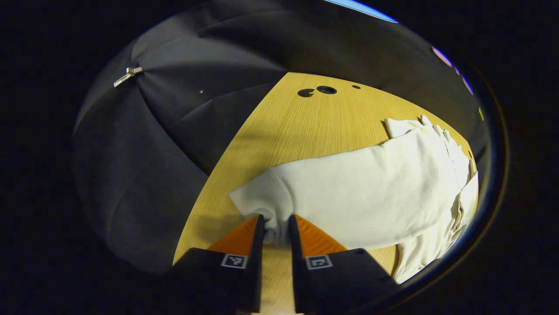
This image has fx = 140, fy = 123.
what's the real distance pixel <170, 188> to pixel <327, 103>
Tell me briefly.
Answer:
About 59.5 cm, straight-line.
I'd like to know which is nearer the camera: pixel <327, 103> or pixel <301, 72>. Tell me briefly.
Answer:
Pixel <327, 103>, it seems.
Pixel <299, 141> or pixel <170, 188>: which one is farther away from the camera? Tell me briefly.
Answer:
That would be pixel <170, 188>.
